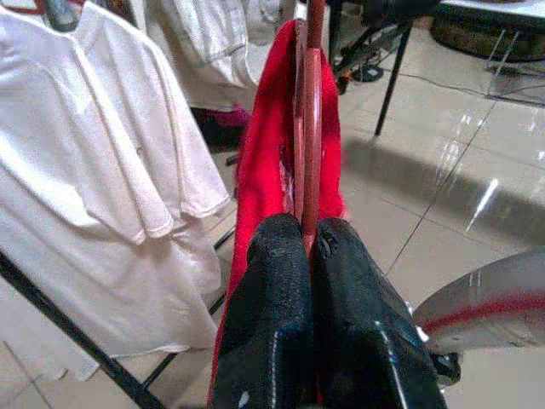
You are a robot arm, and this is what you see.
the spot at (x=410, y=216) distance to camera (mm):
1216
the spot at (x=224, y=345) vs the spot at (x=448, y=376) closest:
spot at (x=224, y=345)
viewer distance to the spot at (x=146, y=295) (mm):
692
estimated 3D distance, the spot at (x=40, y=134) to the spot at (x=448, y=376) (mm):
627
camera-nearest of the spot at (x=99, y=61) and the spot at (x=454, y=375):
spot at (x=99, y=61)
